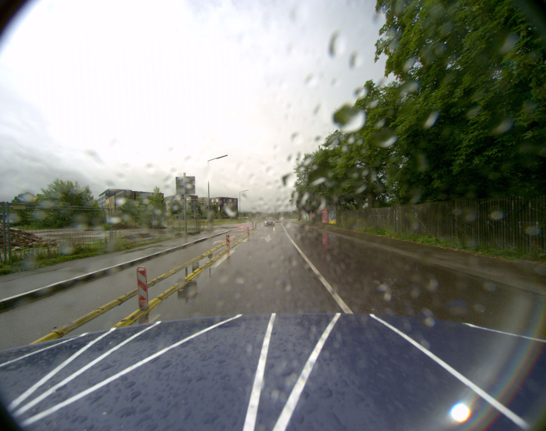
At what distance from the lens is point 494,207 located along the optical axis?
6735 mm

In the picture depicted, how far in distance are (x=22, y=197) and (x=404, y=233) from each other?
59.7m

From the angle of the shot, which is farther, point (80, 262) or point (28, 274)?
point (80, 262)

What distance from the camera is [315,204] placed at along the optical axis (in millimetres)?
24521

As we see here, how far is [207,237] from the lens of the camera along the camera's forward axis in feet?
52.1

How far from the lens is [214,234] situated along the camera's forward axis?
1835cm

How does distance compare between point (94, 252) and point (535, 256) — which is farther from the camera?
point (94, 252)

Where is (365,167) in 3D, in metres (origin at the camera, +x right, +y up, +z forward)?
(7.04, 3.85, 14.75)

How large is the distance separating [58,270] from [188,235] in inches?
417

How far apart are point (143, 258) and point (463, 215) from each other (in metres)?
13.4

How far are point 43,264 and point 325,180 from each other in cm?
1957

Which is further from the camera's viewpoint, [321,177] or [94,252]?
[321,177]

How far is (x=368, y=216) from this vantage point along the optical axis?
15866 mm

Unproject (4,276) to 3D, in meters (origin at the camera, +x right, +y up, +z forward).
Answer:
(-7.31, -1.60, 5.20)

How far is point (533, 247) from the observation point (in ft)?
16.9

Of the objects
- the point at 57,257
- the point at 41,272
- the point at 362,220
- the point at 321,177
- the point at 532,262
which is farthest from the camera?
the point at 321,177

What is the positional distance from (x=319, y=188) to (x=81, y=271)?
21.4m

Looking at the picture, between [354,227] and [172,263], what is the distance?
1620 cm

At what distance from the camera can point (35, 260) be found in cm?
624

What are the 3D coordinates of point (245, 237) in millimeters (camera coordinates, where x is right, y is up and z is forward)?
(-2417, -1659, 16120)

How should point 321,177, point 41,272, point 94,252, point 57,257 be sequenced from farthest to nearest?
point 321,177
point 94,252
point 57,257
point 41,272

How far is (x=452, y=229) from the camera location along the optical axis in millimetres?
8357

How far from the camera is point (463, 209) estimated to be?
784 centimetres
